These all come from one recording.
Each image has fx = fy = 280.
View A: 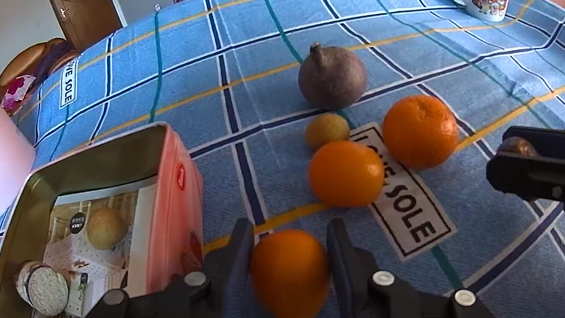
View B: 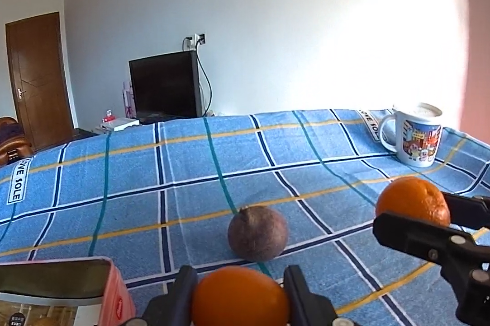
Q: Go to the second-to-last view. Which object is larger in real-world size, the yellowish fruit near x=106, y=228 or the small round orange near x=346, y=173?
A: The small round orange
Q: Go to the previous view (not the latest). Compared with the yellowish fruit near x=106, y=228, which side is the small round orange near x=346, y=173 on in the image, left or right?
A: Right
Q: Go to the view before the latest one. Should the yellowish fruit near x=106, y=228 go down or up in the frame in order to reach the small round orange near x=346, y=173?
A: Up
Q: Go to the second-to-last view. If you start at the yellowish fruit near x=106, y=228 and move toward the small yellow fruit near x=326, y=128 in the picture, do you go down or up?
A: Up
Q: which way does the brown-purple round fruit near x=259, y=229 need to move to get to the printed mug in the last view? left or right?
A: Right
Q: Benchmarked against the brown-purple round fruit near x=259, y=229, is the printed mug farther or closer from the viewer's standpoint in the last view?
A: Farther
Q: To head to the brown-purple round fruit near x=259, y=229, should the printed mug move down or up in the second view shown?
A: Down
